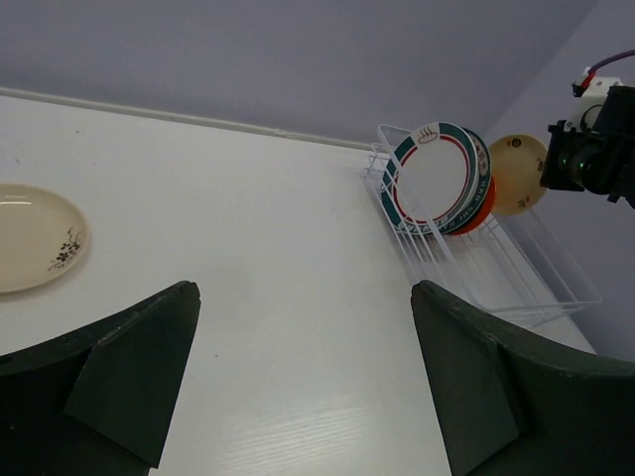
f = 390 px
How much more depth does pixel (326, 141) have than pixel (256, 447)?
approx. 17.8 inches
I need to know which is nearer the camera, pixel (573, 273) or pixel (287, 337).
pixel (287, 337)
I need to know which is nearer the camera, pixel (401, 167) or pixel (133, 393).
pixel (133, 393)
